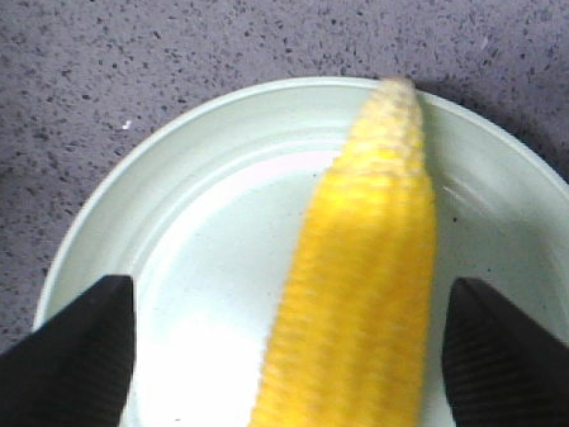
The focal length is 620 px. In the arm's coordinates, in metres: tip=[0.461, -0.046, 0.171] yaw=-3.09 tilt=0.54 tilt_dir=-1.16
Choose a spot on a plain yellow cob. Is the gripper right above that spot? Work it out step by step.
Plain yellow cob: at (336, 413)
Where the gripper would land: (330, 301)
Error right in the image ≈ 0.002 m
Error up in the image ≈ -0.029 m
Image right, in the arm's axes = (cos(yaw), sin(yaw)) = (cos(-3.09), sin(-3.09)) = (-0.999, -0.052)
Image up, in the arm's axes = (-sin(yaw), cos(yaw)) = (0.052, -0.999)
Move = error right × image right + error up × image up = 0.002 × (-0.999, -0.052) + (-0.029) × (0.052, -0.999) = (-0.004, 0.029) m
Goal = tip + move = (0.461, -0.046) + (-0.004, 0.029) = (0.457, -0.017) m
Distance to move = √((-0.004)² + 0.029²) = 0.029 m
Lined up (within 0.02 m)? 0.029 ≥ 0.02, so no
